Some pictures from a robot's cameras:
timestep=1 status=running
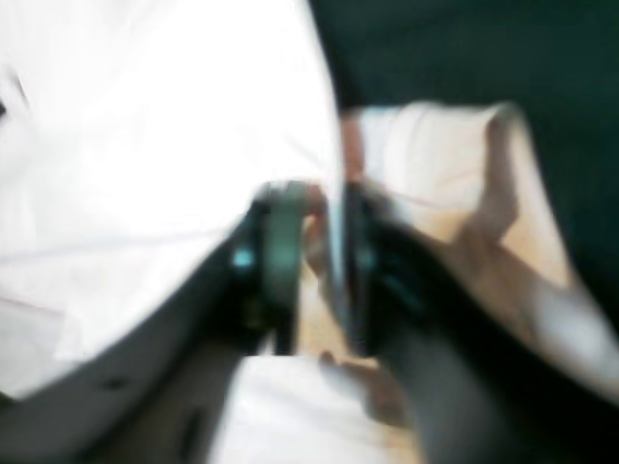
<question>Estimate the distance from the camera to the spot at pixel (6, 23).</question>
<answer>approximately 25.0 centimeters</answer>
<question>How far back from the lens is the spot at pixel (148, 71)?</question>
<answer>approximately 18.1 centimeters</answer>
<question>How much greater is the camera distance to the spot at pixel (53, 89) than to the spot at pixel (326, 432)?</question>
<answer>approximately 3.8 centimeters</answer>
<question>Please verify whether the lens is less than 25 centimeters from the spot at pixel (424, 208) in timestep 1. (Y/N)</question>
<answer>Y</answer>
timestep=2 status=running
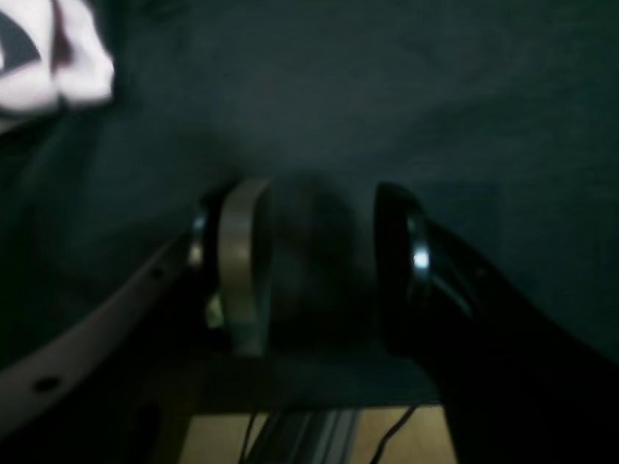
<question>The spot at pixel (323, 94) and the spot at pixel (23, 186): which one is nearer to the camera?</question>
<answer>the spot at pixel (323, 94)</answer>
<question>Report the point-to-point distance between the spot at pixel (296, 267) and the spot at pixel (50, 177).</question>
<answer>approximately 14.2 centimeters</answer>
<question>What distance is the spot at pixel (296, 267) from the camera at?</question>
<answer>approximately 19.3 centimeters</answer>
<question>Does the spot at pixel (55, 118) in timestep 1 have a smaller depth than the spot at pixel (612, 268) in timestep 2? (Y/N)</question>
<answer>N</answer>
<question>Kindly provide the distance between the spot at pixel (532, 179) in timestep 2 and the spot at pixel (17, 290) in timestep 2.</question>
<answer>approximately 29.3 centimeters</answer>
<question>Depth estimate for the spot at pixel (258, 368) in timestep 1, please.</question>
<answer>approximately 20.0 centimeters</answer>
